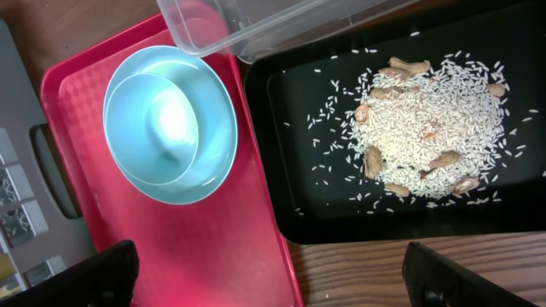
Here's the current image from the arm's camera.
In my own camera frame, to point at the light blue bowl at pixel [162, 60] I have to go up.
To line up with the light blue bowl at pixel [162, 60], the gripper must shift left.
The lateral move that lines the hand up with the red tray at pixel [213, 247] is 0.08 m to the left.
